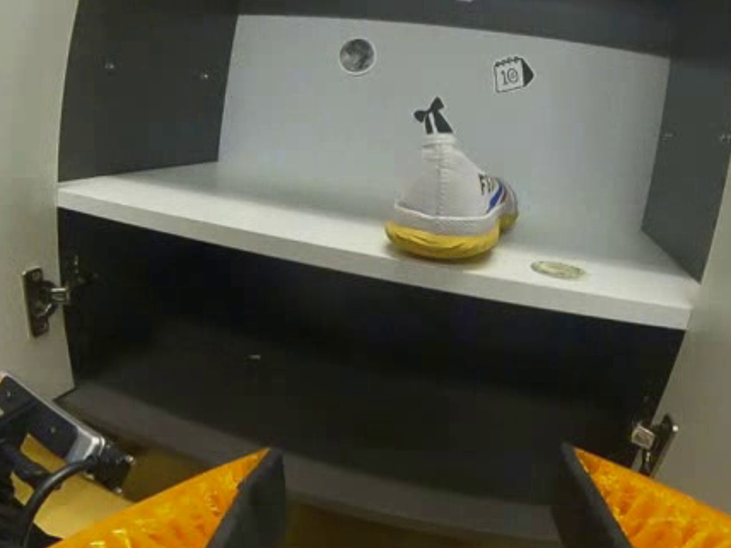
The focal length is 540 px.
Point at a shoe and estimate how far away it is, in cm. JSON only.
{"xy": [456, 207], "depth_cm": 30.3}
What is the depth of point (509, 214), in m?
0.394
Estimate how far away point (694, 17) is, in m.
0.408
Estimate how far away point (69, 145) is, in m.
0.360
